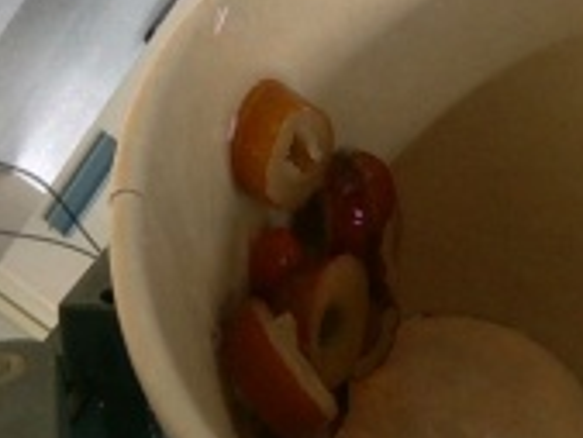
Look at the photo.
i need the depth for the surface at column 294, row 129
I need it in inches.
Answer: 3.8
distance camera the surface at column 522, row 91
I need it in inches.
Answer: 4.5
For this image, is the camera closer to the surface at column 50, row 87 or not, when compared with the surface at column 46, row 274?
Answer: no
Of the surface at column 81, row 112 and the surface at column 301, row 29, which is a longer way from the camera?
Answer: surface at column 81, row 112
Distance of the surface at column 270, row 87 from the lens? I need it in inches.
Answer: 3.7
